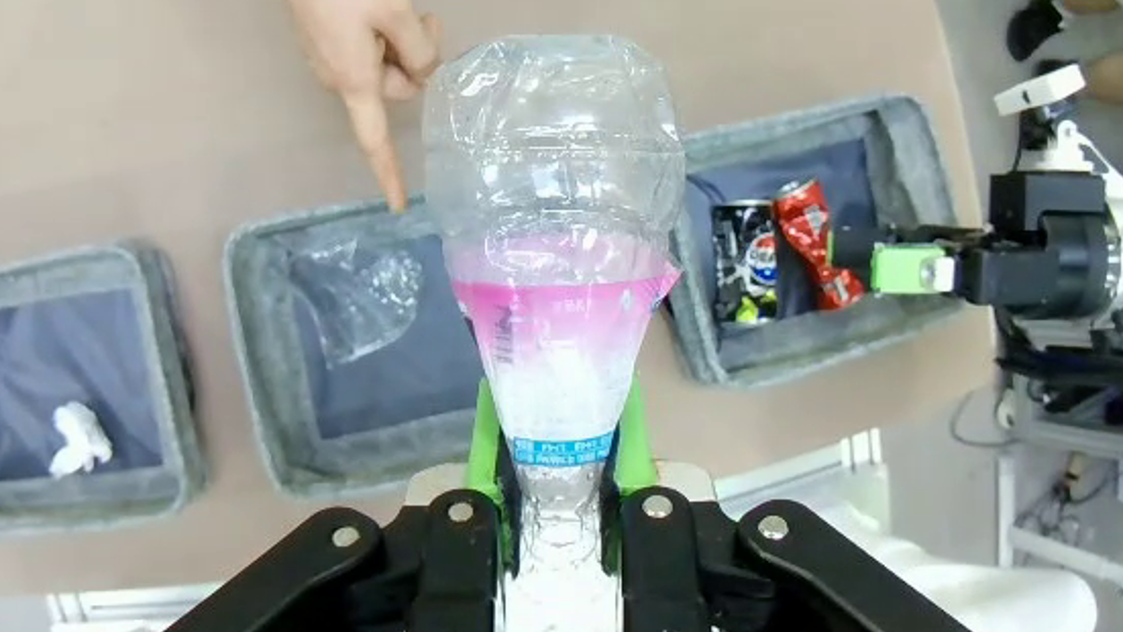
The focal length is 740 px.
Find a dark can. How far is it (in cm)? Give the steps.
Position in the image: (742, 223)
Edge pixels: (743, 200), (746, 322)
Span in pixels = √((746 − 743)² + (322 − 200)²) = 122 px
True span ≈ 10.9 cm
Distance from the camera = focal length × true span ÷ span in pixels = 740 × 10.9 ÷ 122 = 66.1 cm
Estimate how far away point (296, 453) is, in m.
0.589
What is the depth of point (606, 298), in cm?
12.3
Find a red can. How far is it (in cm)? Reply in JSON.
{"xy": [801, 213], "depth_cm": 64.6}
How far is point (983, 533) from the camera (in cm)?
177.2
